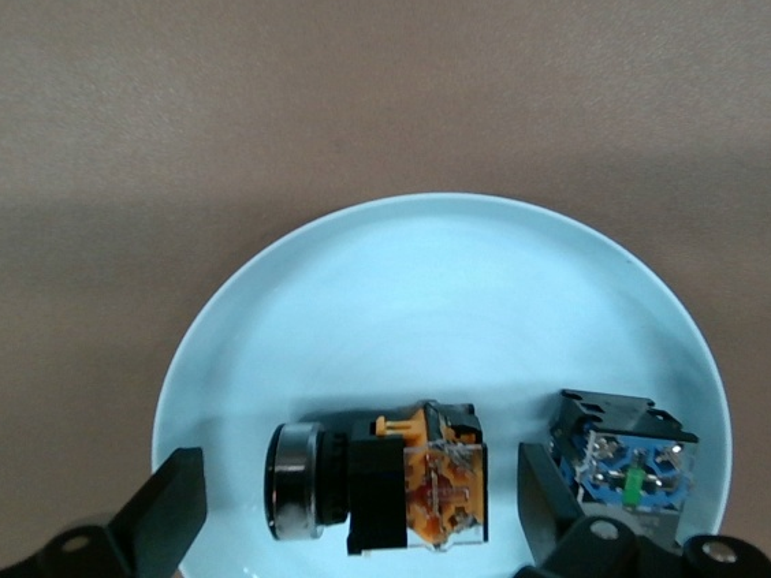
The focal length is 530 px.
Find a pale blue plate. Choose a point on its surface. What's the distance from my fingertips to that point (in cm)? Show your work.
Where the fingertips would meet: at (364, 456), depth ≈ 16.4 cm
Pale blue plate: at (492, 304), depth ≈ 17.3 cm
Ahead = object depth - fingertip depth = 17.3 - 16.4 = 0.9 cm
Right of the fingertips ≈ 4.1 cm
Down from the fingertips ≈ -4.7 cm
Distance = √(ahead² + right² + down²) = √(0.9² + 4.1² + (-4.7)²) = 6.3 cm
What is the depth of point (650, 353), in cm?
17.2
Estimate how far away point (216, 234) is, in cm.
17.2
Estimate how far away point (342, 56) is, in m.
0.161
